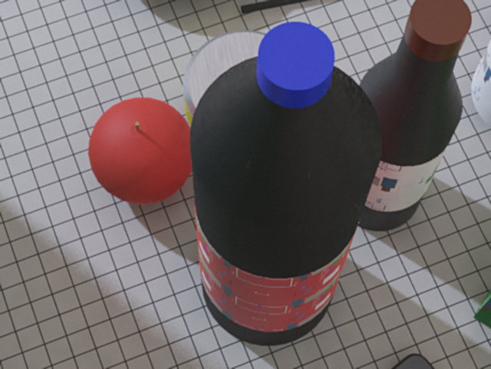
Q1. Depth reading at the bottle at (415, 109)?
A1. about 55.7 centimeters

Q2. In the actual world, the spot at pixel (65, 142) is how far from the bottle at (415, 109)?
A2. about 27.6 centimeters

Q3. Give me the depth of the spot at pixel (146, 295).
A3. about 69.1 centimeters

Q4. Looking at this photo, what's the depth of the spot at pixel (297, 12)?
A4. about 77.1 centimeters

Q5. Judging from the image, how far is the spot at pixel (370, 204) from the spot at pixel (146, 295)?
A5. about 15.8 centimeters

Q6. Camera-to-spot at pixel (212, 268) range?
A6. about 57.7 centimeters

